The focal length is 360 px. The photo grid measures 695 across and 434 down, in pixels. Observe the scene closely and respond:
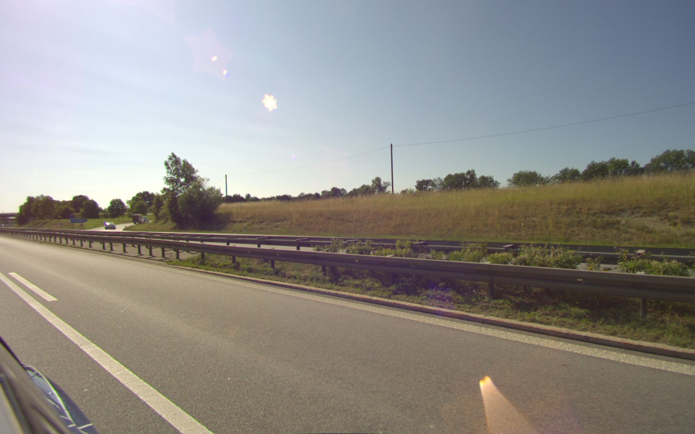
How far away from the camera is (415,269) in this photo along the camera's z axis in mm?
6566

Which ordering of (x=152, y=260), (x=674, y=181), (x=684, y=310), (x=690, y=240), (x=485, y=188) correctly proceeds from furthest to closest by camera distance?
(x=485, y=188) → (x=674, y=181) → (x=690, y=240) → (x=152, y=260) → (x=684, y=310)

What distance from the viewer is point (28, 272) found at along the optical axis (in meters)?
11.6

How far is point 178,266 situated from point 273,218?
1214 inches

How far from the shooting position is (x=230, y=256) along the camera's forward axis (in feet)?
35.1

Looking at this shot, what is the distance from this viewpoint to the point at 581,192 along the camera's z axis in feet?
83.4

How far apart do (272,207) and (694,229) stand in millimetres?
46094

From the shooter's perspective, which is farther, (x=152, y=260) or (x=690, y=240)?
(x=690, y=240)

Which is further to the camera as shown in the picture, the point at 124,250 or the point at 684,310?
the point at 124,250

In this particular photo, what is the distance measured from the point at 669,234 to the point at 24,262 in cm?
2955

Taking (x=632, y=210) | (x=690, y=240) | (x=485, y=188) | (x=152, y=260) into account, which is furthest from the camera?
(x=485, y=188)

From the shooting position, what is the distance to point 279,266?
10405 mm

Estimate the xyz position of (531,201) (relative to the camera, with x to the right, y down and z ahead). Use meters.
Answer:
(13.24, -0.94, 25.18)

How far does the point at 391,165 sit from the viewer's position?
40665 millimetres

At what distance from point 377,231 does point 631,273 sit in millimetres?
25598

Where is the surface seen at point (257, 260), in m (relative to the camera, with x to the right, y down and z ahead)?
(-2.30, 1.17, 9.77)

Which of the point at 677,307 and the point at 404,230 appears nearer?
the point at 677,307

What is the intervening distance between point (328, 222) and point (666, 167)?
26.3 m

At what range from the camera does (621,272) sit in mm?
5195

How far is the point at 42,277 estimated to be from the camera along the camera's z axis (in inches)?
414

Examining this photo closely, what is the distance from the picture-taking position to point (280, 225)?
3983 cm

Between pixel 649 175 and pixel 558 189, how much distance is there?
5.71m

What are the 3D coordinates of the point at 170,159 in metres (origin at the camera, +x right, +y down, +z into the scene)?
(-27.67, -8.88, 58.22)
